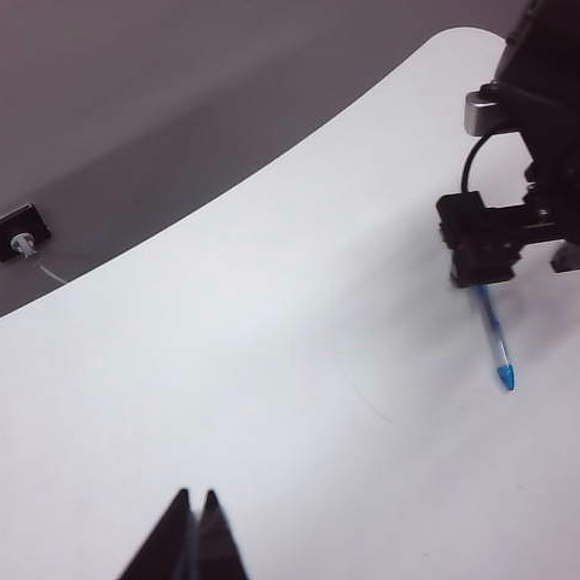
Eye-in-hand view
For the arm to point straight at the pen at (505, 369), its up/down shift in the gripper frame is 16 centimeters down.
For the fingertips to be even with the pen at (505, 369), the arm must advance 26 centimeters.
